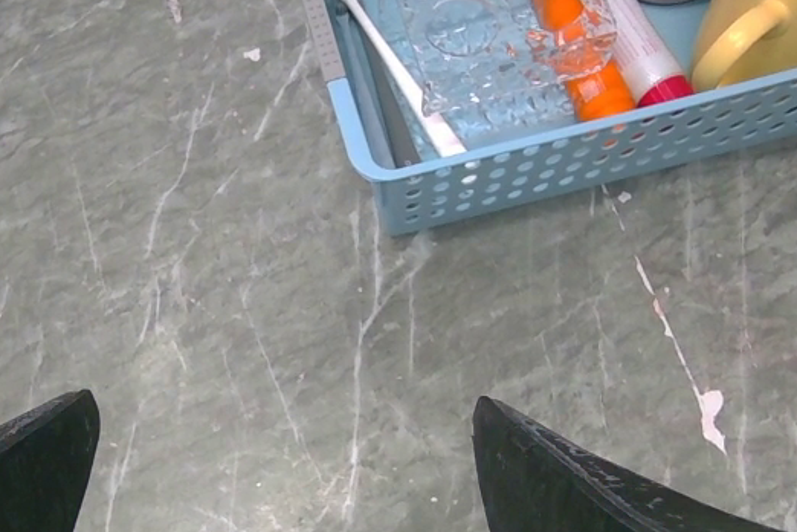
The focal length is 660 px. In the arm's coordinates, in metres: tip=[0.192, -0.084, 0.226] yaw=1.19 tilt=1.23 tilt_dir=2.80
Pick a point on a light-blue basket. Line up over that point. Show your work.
Light-blue basket: at (434, 191)
Spot straight below the gripper: (341, 500)
Offset right in the image ≈ 0.054 m
Offset up in the image ≈ 0.150 m
Image right, in the arm's axes = (cos(yaw), sin(yaw)) = (cos(1.19), sin(1.19)) = (0.372, 0.928)
Image up, in the arm's axes = (-sin(yaw), cos(yaw)) = (-0.928, 0.372)
Move = offset right × image right + offset up × image up = 0.054 × (0.372, 0.928) + 0.150 × (-0.928, 0.372) = (-0.119, 0.106) m
New position = tip + move = (0.192, -0.084) + (-0.119, 0.106) = (0.073, 0.022) m
Length of the move = √((-0.119)² + 0.106²) = 0.159 m
Lined up already (within 0.02 m)? 0.159 ≥ 0.02, so no
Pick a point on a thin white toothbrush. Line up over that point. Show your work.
Thin white toothbrush: at (434, 126)
Spot straight below the gripper: (341, 500)
Offset right in the image ≈ 0.061 m
Offset up in the image ≈ 0.222 m
Image right, in the arm's axes = (cos(yaw), sin(yaw)) = (cos(1.19), sin(1.19)) = (0.372, 0.928)
Image up, in the arm's axes = (-sin(yaw), cos(yaw)) = (-0.928, 0.372)
Move = offset right × image right + offset up × image up = 0.061 × (0.372, 0.928) + 0.222 × (-0.928, 0.372) = (-0.183, 0.139) m
New position = tip + move = (0.192, -0.084) + (-0.183, 0.139) = (0.009, 0.055) m
Length of the move = √((-0.183)² + 0.139²) = 0.230 m
Lined up already (within 0.02 m)? 0.230 ≥ 0.02, so no
